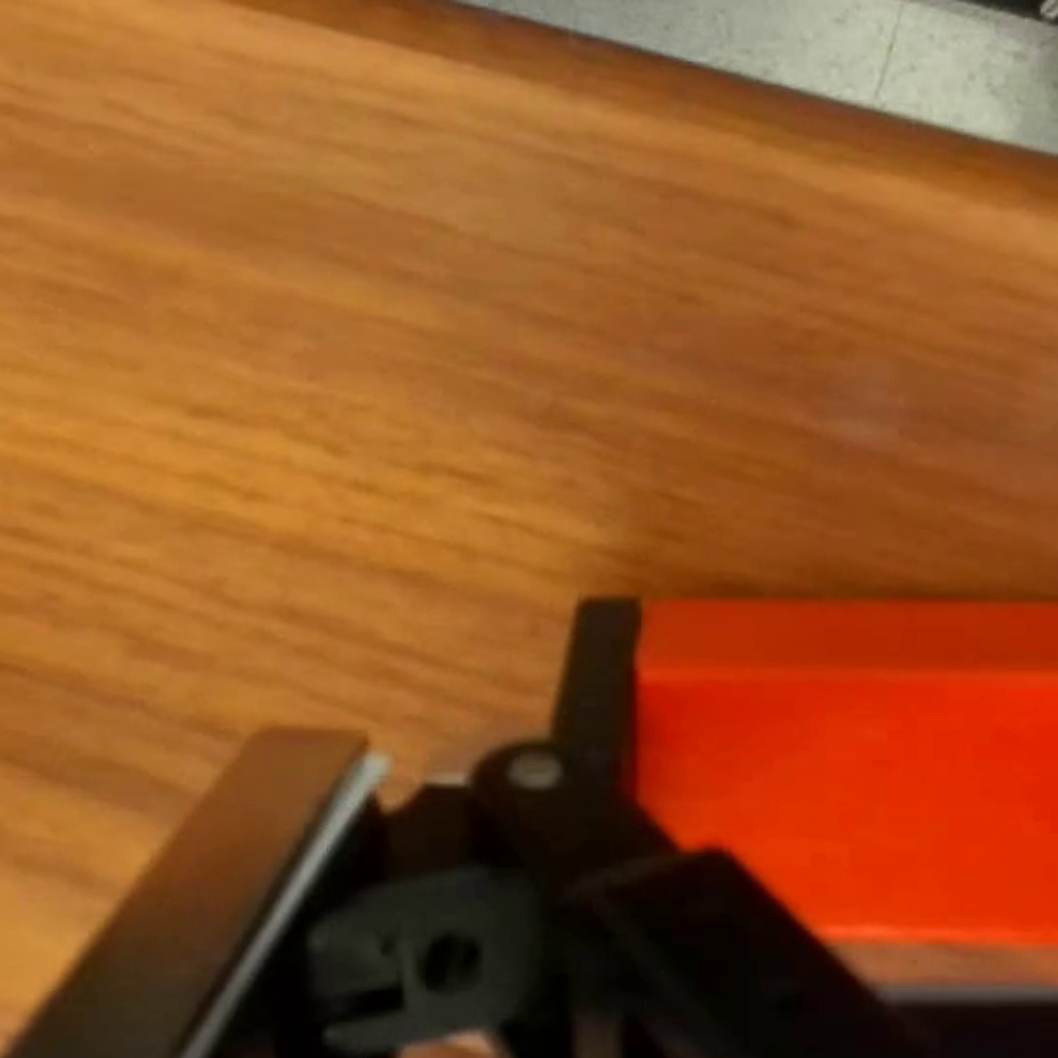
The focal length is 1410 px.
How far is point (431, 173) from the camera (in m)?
0.169
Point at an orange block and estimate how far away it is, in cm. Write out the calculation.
Pixel: (941, 803)
Opposite edges: (932, 940), (936, 601)
Span in pixels = sqrt((936 - 932)^2 + (940 - 601)^2) = 339 px
Real span ≈ 3.8 cm
Distance = focal length * real span / span in pixels = 1410 * 3.8 / 339 = 15.8 cm
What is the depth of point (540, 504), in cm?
17.5
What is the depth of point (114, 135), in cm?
17.0
